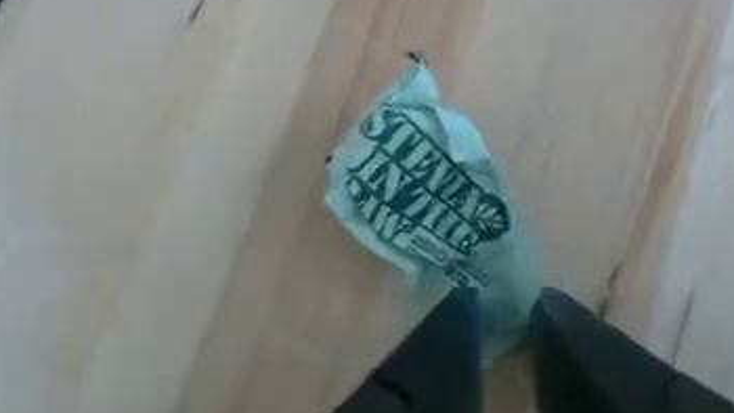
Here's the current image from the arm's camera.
Prompt: Determine the distance from the point at (292, 68) to the crumpled Stevia sachet at pixel (424, 196). I need it in cm. Reply in plain English.
Response: It comes to 4.3 cm.

Prompt: need distance the point at (330, 110) to the point at (258, 135)
I need it in cm. Reply in plain English.
Response: ~1.4 cm

Prompt: 4 cm — is the crumpled Stevia sachet at pixel (424, 196) closer than that to the camera?
Response: No.

Prompt: Which has more distance from the camera: the point at (212, 47) or the point at (460, 231)? Reply in plain English.
Response: Looks like the point at (212, 47).

Prompt: What's the camera depth reading for the point at (330, 110), in cm? Reply in plain English.
Response: It's about 12.4 cm away.

Prompt: depth of the point at (258, 135)
I need it in cm. Reply in plain English.
Response: Close to 12.6 cm.

Prompt: Depth of the point at (292, 68) from the viewer, in cm? Reply in plain English.
Response: Depth: 12.8 cm.

Prompt: Judging from the image, how far is the point at (519, 70) from the point at (646, 317), in cm? Reply in plain English.
Response: It comes to 4.7 cm.

